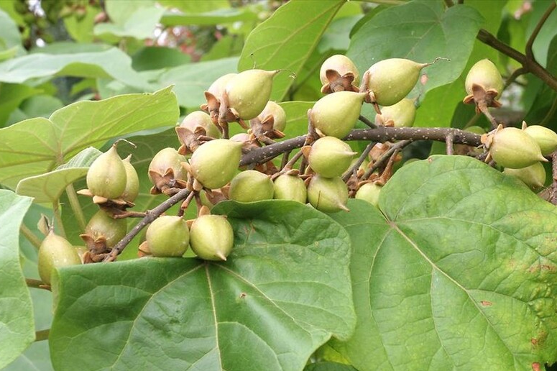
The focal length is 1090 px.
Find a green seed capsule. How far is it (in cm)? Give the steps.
Position in the image: (107, 175)
Endpoints: (104, 197), (112, 146)
Span in pixels = √((112 - 104)² + (197 - 146)²) = 52 px
Physical span ≈ 3.4 cm
Distance = focal length · physical span / span in pixels = 1090 · 3.4 / 52 = 71.3 cm
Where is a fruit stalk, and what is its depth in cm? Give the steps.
Position in the image: (145, 223)
Endpoints: (103, 260), (185, 188)
Span in pixels = √((185 - 103)² + (260 - 188)²) = 109 px
Physical span ≈ 7.2 cm
Distance = focal length · physical span / span in pixels = 1090 · 7.2 / 109 = 72.0 cm
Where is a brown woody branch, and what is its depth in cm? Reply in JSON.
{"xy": [384, 134], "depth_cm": 80.1}
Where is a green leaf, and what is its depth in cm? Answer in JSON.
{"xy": [460, 290], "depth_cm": 73.8}
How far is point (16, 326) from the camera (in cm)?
66.8
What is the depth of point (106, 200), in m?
0.730
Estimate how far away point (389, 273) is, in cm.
74.9
